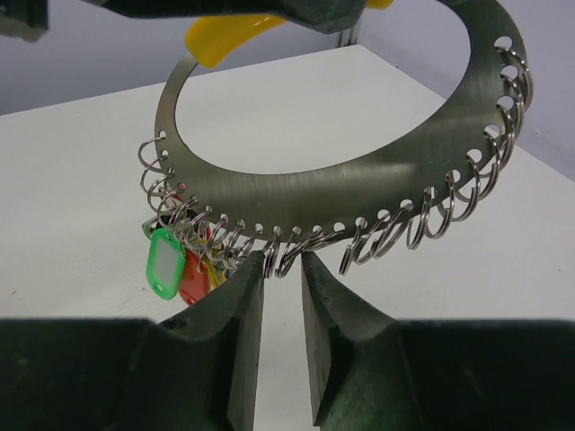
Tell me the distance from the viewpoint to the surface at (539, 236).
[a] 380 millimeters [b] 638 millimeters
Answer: a
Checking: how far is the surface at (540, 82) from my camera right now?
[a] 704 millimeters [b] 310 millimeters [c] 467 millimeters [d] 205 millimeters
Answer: c
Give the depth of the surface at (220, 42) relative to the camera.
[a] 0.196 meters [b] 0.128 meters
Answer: b
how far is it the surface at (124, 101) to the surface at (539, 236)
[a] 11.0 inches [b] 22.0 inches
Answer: b
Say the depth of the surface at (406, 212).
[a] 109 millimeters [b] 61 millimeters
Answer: a
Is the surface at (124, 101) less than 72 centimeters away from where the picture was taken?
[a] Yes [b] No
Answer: a
